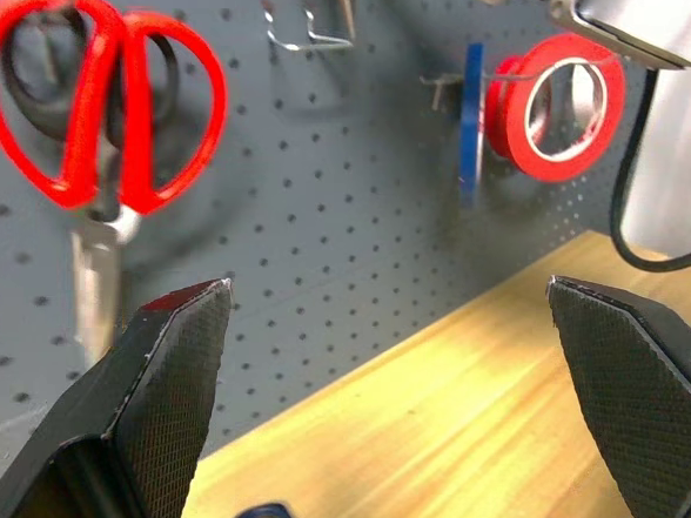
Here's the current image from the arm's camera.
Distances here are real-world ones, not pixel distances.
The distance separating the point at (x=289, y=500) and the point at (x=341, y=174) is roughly 220 mm.
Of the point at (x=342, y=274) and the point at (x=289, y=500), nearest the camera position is the point at (x=289, y=500).
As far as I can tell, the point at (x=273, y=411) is 363 mm from the camera.
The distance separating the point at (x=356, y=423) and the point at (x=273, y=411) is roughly 66 mm.
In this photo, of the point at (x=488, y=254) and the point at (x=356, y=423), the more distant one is the point at (x=488, y=254).
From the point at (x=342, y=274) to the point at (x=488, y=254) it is 188 mm.
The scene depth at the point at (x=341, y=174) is 319 mm.
